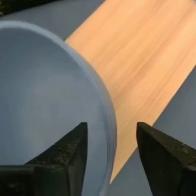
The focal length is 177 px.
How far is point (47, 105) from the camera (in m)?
0.181
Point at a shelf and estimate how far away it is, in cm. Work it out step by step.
Location: (155, 60)
Endpoints: (74, 32), (169, 100)
Span in the image = √((169 − 74)² + (100 − 32)²) = 117 px
Actual span ≈ 19.5 cm
Distance = focal length × actual span ÷ span in the image = 177 × 19.5 ÷ 117 = 29.5 cm
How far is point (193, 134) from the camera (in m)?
0.278
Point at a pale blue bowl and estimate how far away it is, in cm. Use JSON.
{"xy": [19, 92], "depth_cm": 17.8}
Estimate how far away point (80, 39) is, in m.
0.302
